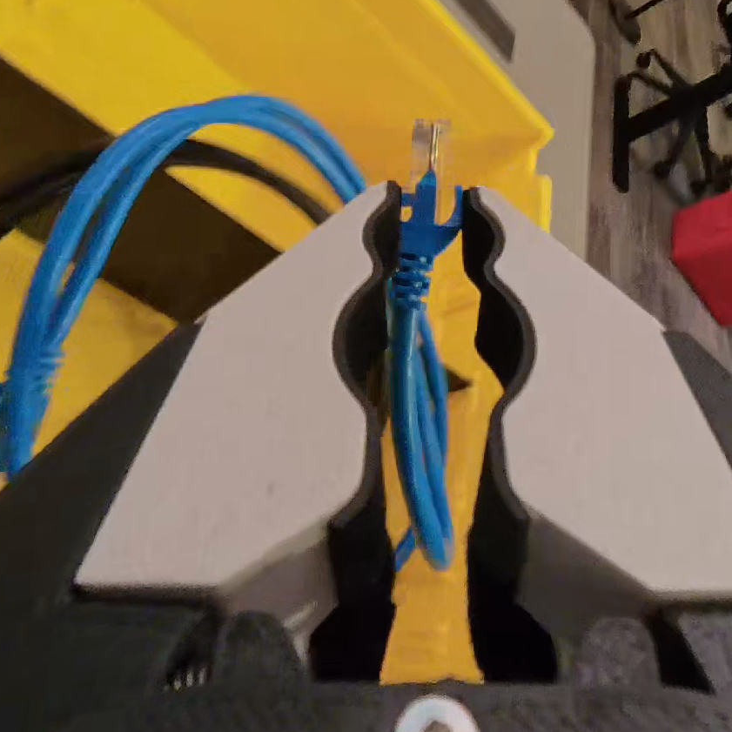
| pixel (503, 405) z distance from camera | 8 centimetres |
| dist pixel (449, 339) to pixel (446, 50) | 13 centimetres |
| larger camera distance pixel (446, 50) or pixel (77, 616) | pixel (446, 50) |
| range to pixel (41, 636) | 7 centimetres |
